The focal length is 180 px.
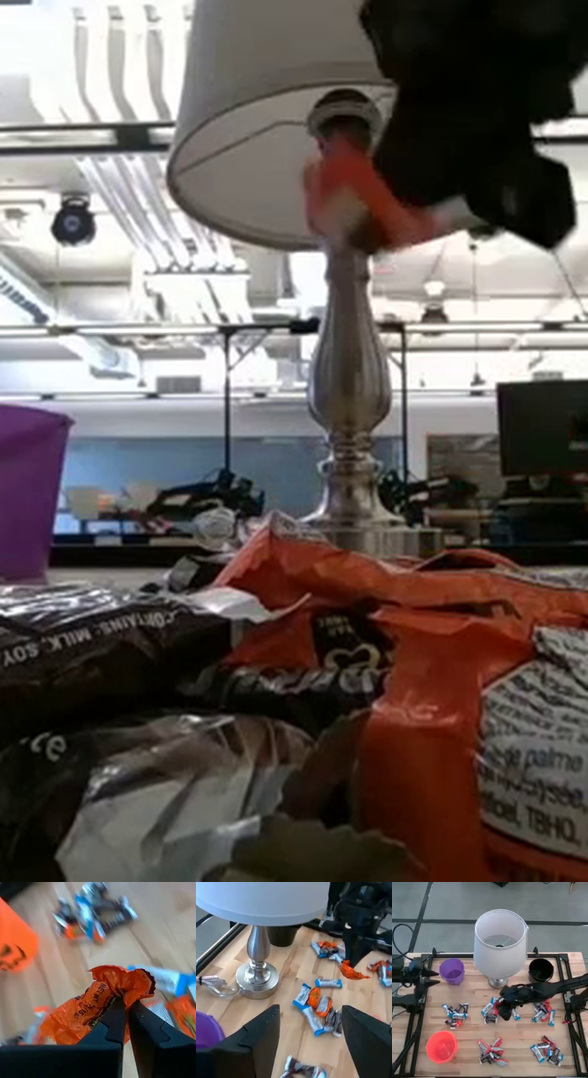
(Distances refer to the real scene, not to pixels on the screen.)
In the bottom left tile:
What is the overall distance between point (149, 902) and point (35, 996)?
27.9cm

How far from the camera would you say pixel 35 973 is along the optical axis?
375 millimetres

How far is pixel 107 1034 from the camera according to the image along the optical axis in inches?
2.55

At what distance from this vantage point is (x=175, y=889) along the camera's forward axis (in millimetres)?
302

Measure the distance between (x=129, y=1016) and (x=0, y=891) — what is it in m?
0.547

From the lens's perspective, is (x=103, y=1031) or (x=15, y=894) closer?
(x=103, y=1031)

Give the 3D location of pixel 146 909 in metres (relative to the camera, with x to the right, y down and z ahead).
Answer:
(0.088, -0.128, 0.313)

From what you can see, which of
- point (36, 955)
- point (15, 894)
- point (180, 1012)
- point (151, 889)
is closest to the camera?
point (180, 1012)

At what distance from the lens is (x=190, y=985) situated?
0.232 meters

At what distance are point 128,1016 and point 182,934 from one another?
0.236m

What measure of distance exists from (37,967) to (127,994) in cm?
31.1

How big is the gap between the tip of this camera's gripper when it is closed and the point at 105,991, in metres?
0.019

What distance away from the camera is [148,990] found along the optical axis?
0.099 m

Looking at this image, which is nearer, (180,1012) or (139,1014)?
(139,1014)

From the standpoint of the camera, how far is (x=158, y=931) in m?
0.292

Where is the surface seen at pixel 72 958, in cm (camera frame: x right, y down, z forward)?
(-4.8, -4.1, 34.7)

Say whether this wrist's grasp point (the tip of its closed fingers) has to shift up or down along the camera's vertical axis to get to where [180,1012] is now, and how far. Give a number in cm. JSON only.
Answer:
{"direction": "down", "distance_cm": 2.6}

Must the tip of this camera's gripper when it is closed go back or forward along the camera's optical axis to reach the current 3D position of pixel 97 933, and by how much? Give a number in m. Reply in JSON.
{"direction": "forward", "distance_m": 0.217}

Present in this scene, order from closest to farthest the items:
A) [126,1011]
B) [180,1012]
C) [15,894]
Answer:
[126,1011]
[180,1012]
[15,894]

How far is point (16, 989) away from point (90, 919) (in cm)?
21.1

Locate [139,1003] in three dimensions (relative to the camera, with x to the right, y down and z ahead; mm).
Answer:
(23, 13, 96)

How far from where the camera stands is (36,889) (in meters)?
0.463

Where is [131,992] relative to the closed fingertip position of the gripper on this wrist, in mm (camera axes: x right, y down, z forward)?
(-1, -11, -7)

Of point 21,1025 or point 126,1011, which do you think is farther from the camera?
point 21,1025

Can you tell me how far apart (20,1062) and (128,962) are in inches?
10.71

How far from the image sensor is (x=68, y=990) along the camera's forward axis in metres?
0.329

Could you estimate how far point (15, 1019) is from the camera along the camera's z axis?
35.9 cm
